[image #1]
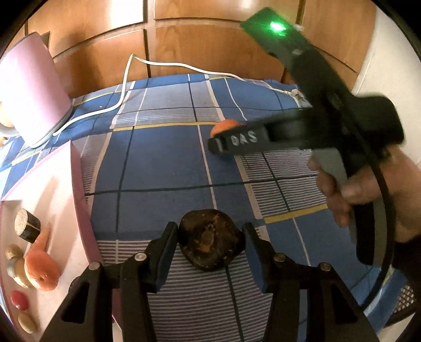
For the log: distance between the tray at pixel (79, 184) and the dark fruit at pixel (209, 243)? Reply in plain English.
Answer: Measured point to point, the tray at pixel (79, 184) and the dark fruit at pixel (209, 243) are 14.7 centimetres apart.
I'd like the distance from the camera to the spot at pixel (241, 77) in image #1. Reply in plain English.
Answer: From the lens, the spot at pixel (241, 77) in image #1 is about 37.4 centimetres away.
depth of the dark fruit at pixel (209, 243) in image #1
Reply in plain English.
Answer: The distance from the camera to the dark fruit at pixel (209, 243) in image #1 comes out to 10.3 centimetres.
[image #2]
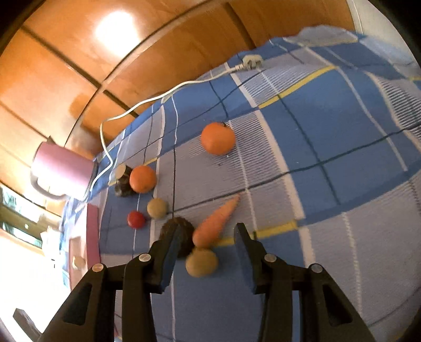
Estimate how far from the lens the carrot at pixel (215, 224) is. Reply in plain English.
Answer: Judging by eye, the carrot at pixel (215, 224) is 14.0 centimetres from the camera.
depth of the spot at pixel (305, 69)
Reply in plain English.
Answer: From where the picture was taken, the spot at pixel (305, 69) is about 13.8 centimetres away.
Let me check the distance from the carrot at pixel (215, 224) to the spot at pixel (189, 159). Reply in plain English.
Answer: From the carrot at pixel (215, 224) to the spot at pixel (189, 159) it is 10.8 centimetres.
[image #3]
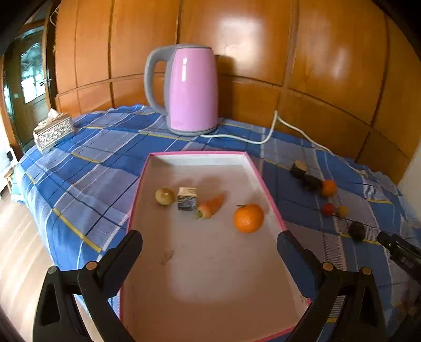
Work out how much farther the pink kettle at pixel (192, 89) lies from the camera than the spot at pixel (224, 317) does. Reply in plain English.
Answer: Measured from the camera, the pink kettle at pixel (192, 89) sits behind the spot at pixel (224, 317) by 21.3 centimetres.
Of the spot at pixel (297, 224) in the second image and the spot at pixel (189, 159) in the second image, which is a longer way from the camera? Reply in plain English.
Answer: Looking at the spot at pixel (297, 224) in the second image and the spot at pixel (189, 159) in the second image, the one further back is the spot at pixel (189, 159) in the second image.
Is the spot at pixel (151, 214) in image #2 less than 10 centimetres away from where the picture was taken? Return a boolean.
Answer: False
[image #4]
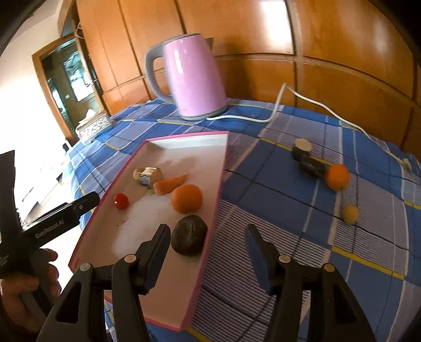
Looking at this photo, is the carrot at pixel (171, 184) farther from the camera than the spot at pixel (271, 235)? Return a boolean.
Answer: True
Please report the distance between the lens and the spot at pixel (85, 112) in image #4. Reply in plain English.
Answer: From the lens, the spot at pixel (85, 112) in image #4 is about 298.7 centimetres away.
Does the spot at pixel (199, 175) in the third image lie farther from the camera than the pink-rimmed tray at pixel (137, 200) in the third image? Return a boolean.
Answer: True
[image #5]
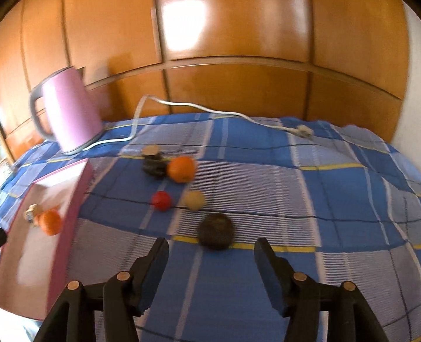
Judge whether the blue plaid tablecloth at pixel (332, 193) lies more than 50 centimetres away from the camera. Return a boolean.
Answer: False
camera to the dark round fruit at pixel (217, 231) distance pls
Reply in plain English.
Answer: The dark round fruit at pixel (217, 231) lies at roughly 17.3 centimetres from the camera.
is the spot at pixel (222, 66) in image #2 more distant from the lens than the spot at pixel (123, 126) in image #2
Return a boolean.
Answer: False
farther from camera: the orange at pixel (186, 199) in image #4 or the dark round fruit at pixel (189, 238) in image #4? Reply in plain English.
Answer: Given the orange at pixel (186, 199) in image #4 and the dark round fruit at pixel (189, 238) in image #4, the farther one from the lens is the orange.
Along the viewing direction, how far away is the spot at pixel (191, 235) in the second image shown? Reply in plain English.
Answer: The estimated depth of the spot at pixel (191, 235) in the second image shown from the camera is 14.7 centimetres.
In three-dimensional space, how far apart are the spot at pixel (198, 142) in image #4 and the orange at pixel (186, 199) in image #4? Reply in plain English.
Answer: The distance of the spot at pixel (198, 142) in image #4 from the orange at pixel (186, 199) in image #4 is about 15.8 centimetres.
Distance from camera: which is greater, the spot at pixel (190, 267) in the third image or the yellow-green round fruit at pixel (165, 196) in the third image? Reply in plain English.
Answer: Of the spot at pixel (190, 267) in the third image and the yellow-green round fruit at pixel (165, 196) in the third image, the more remote from the camera is the yellow-green round fruit at pixel (165, 196) in the third image.
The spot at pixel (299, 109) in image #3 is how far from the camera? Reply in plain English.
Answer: The distance from the camera to the spot at pixel (299, 109) in image #3 is 44.1 centimetres.
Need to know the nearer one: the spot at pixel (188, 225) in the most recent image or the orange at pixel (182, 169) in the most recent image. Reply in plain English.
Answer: Of the spot at pixel (188, 225) in the most recent image and the orange at pixel (182, 169) in the most recent image, the one in front from the camera's view is the spot at pixel (188, 225) in the most recent image.
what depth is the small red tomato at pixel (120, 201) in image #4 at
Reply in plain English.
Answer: The camera sees the small red tomato at pixel (120, 201) in image #4 at a depth of 22.8 centimetres.
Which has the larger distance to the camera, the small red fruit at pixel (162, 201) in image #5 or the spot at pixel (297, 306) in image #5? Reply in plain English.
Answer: Given the small red fruit at pixel (162, 201) in image #5 and the spot at pixel (297, 306) in image #5, the farther one from the lens is the small red fruit at pixel (162, 201) in image #5.
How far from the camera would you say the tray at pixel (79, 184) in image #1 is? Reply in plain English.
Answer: The distance from the camera to the tray at pixel (79, 184) in image #1 comes out to 13.2 centimetres.
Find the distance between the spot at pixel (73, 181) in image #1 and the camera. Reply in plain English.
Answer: Seen from the camera, the spot at pixel (73, 181) in image #1 lies at a depth of 11.6 centimetres.
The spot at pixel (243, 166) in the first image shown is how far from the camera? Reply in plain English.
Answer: Looking through the camera, the spot at pixel (243, 166) in the first image shown is about 18.6 centimetres away.
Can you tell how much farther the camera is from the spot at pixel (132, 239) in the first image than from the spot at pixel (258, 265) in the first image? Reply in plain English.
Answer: The spot at pixel (132, 239) in the first image is more remote from the camera than the spot at pixel (258, 265) in the first image by 5.2 centimetres.
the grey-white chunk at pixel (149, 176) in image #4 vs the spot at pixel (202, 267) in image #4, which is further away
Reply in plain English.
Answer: Seen from the camera, of the grey-white chunk at pixel (149, 176) in image #4 and the spot at pixel (202, 267) in image #4 the further one is the grey-white chunk at pixel (149, 176) in image #4.
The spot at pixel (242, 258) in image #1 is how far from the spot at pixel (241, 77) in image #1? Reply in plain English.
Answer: From the spot at pixel (241, 77) in image #1 to the spot at pixel (242, 258) in image #1 it is 44.1 centimetres.
